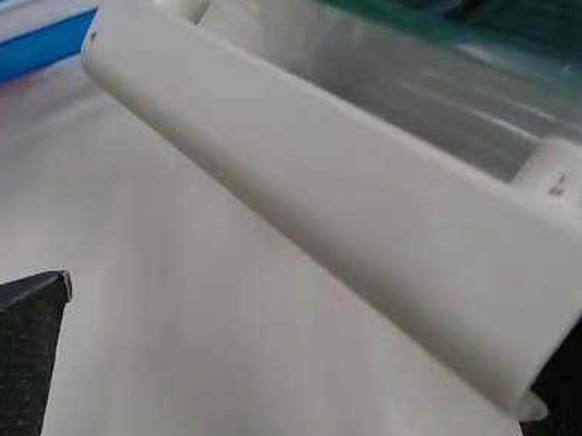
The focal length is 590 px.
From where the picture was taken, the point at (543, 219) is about 7.3 cm away.
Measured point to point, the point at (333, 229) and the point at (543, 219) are 2.8 cm apart.
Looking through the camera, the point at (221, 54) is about 11.3 cm away.
